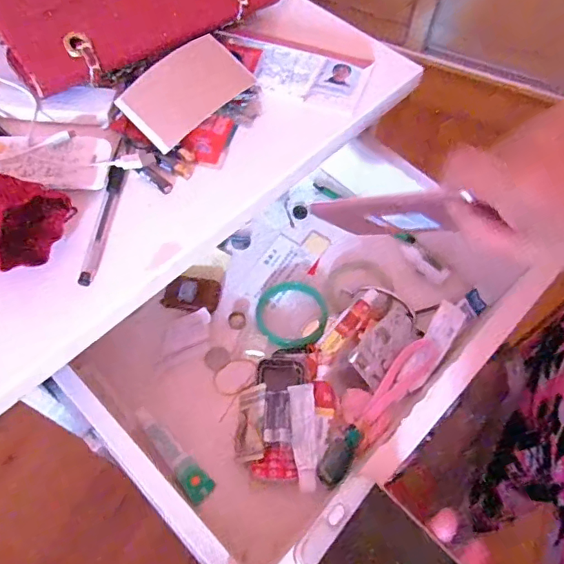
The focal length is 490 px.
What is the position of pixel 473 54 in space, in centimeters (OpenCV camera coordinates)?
(44.1, -52.2, 112.4)

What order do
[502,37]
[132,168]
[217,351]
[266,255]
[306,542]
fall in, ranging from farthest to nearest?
[502,37] → [266,255] → [217,351] → [132,168] → [306,542]

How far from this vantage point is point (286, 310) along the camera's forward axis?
51.9 centimetres

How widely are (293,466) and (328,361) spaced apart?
0.11m

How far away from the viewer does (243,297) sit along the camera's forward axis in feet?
1.73

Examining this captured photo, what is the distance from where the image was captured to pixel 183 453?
44.3 cm

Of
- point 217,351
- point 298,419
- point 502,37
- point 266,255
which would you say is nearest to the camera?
point 298,419

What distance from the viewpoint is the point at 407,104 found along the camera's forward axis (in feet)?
3.88

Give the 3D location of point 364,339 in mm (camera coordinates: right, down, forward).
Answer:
(83, 57, 491)

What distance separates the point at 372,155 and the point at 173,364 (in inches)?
12.18

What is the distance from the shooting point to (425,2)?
1052 millimetres

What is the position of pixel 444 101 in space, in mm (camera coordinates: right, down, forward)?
(374, -414, 1123)

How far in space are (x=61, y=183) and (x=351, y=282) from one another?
0.30 metres

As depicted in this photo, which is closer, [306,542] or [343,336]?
[306,542]

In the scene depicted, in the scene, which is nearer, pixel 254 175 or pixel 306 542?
pixel 306 542

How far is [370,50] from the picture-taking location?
491 millimetres

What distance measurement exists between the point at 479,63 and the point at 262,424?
1048 mm

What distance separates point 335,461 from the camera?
0.44 m

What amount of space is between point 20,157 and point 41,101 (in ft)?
0.23

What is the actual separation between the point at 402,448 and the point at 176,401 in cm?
22.5

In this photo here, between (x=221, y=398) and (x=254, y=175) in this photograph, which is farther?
(x=221, y=398)

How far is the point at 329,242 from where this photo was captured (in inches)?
22.32

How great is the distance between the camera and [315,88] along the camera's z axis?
0.46 meters
